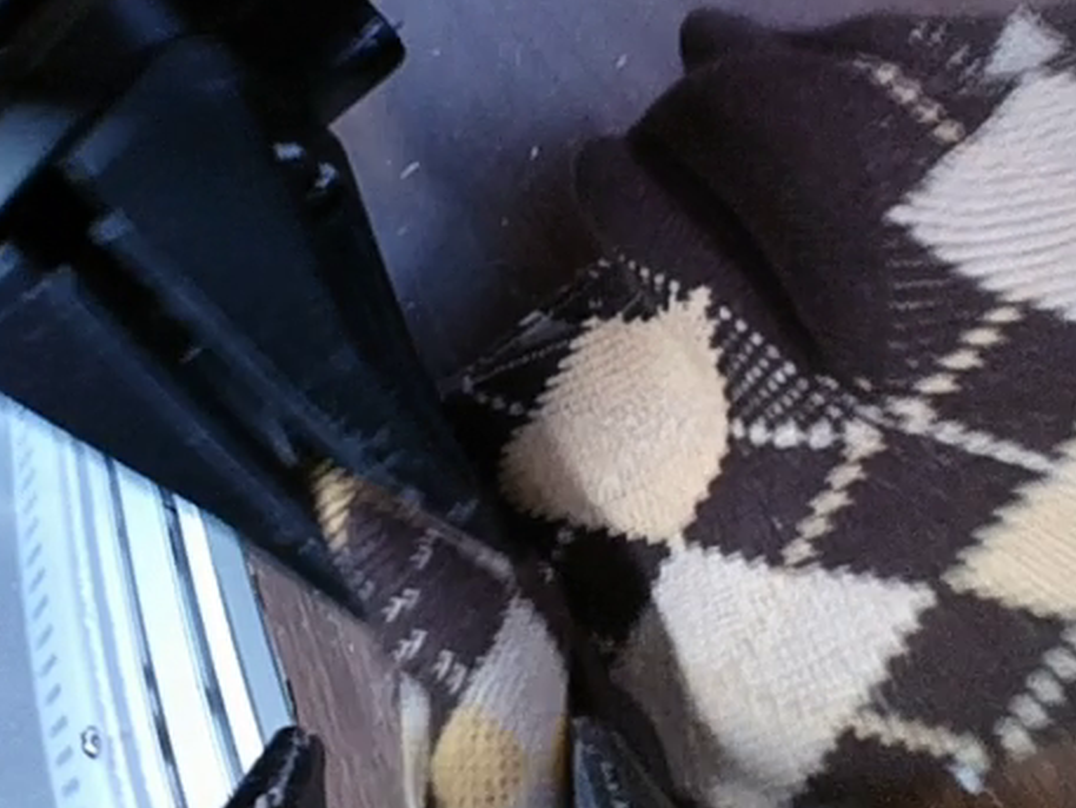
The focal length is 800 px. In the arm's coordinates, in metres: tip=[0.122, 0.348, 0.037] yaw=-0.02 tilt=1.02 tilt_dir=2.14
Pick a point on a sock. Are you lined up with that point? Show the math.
Sock: pixel (985, 387)
Where the gripper would land if it went straight down: (442, 763)
Error right in the image ≈ 0.067 m
Error up in the image ≈ 0.039 m
Image right, in the arm's axes = (cos(yaw), sin(yaw)) = (cos(-0.02), sin(-0.02)) = (1.000, -0.020)
Image up, in the arm's axes = (-sin(yaw), cos(yaw)) = (0.020, 1.000)
Move = error right × image right + error up × image up = 0.067 × (1.000, -0.020) + 0.039 × (0.020, 1.000) = (0.068, 0.038) m
Goal = tip + move = (0.122, 0.348) + (0.068, 0.038) = (0.190, 0.386) m
Distance to move = √(0.068² + 0.038²) = 0.078 m
Lined up (within 0.02 m)? 0.078 ≥ 0.02, so no
